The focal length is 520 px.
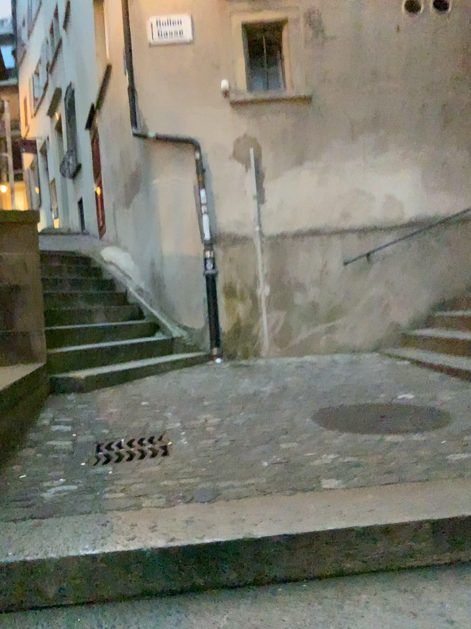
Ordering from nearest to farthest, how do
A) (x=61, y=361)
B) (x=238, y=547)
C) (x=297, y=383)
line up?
1. (x=238, y=547)
2. (x=297, y=383)
3. (x=61, y=361)

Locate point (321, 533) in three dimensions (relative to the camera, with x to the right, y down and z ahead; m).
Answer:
(0.26, 0.67, 1.56)

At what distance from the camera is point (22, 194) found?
4.18 meters

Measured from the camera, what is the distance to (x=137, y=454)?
7.87ft

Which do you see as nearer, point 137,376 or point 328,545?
point 328,545

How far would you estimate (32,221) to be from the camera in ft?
13.5

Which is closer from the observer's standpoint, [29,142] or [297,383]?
[297,383]

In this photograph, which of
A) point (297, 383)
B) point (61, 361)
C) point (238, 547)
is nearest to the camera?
point (238, 547)

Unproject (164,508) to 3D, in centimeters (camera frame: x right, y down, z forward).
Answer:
(-23, 66, 172)

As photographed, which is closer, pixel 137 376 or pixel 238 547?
pixel 238 547

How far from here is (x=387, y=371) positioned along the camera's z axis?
3.89 metres

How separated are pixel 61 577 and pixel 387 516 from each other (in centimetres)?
98

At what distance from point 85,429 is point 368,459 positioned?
163 centimetres

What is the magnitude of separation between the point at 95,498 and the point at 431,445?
4.47 feet

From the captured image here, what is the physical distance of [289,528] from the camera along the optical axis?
1.56 metres

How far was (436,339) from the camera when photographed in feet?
15.5

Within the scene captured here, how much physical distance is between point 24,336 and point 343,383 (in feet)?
8.02

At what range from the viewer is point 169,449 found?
8.00 feet

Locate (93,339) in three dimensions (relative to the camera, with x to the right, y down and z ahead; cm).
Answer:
(-128, 28, 472)

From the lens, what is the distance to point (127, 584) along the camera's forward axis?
1500 millimetres

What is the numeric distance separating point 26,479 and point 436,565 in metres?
1.58

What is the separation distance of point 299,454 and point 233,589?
2.54 ft

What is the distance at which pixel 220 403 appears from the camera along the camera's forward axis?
130 inches
